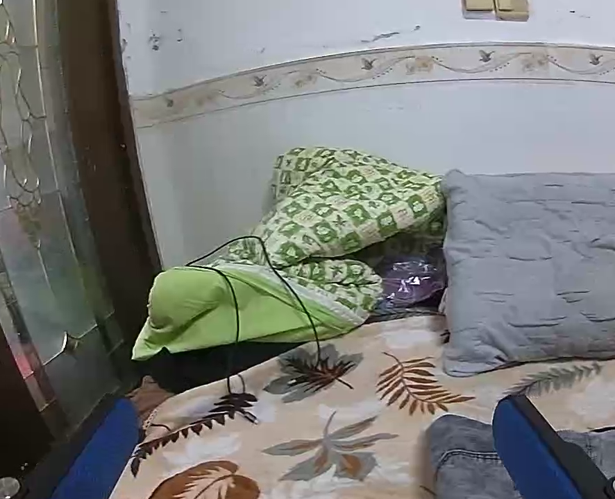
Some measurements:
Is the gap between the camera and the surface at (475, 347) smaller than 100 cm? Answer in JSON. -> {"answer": true}
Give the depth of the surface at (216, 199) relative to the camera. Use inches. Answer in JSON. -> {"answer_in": 49.2}
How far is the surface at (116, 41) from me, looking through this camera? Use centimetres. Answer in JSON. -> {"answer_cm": 104.6}
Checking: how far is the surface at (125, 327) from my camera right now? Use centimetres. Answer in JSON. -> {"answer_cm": 113.0}
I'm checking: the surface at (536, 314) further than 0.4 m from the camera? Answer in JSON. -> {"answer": true}
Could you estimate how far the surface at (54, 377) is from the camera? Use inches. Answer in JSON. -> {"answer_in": 33.9}
